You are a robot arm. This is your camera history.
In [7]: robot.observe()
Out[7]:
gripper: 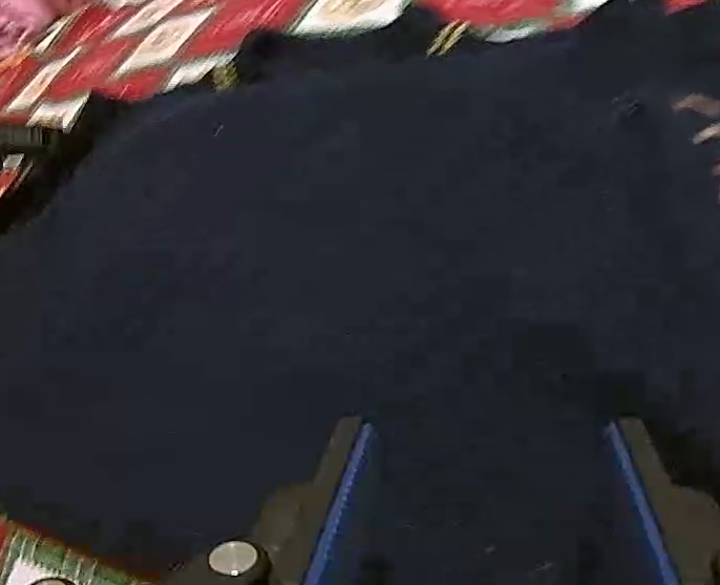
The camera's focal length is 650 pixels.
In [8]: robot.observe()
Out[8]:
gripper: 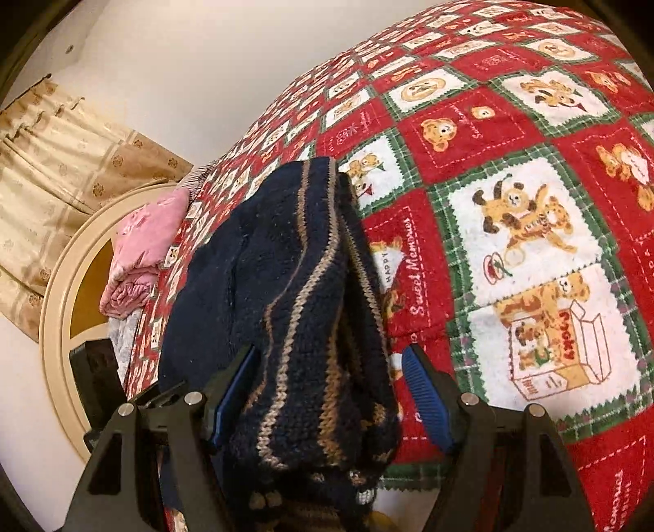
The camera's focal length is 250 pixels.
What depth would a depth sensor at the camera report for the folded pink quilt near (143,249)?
I'd say 34.9 in.
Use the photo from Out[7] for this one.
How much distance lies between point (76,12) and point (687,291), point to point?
I'd say 38.4 in.
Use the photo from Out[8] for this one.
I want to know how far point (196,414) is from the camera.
2.7 in.
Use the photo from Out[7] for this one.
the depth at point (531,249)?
Roughly 8.6 in.
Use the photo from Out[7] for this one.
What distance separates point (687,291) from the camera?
It's 6.9 in away.
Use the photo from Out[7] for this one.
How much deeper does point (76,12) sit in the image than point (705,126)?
I'd say 25.7 in.
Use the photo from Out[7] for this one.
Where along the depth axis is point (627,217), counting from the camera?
Approximately 8.2 in.
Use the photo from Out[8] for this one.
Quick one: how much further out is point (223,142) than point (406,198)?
59.4 in, approximately.
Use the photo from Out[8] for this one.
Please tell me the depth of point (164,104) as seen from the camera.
Its depth is about 50.9 in.
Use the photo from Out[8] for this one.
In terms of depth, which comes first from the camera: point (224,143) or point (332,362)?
Going with point (332,362).
